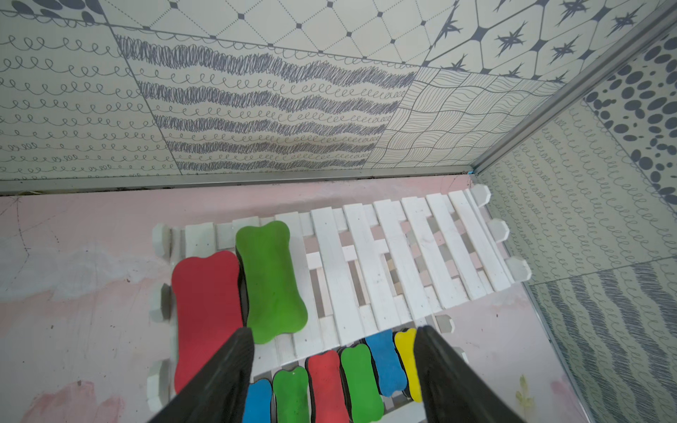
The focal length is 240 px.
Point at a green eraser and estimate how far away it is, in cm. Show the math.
Position in the image: (269, 278)
Endpoints: (246, 287), (295, 276)
Apparent span = sqrt((295 - 246)^2 + (287 - 276)^2) = 50 px
Physical span: about 3.0 cm
Distance from the camera = focal length * physical span / apparent span = 240 * 3.0 / 50 = 14.4 cm
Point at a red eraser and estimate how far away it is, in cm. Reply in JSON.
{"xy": [205, 312], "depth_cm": 13.5}
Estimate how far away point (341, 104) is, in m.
0.42
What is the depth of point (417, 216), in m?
0.23
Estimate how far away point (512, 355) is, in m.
0.49
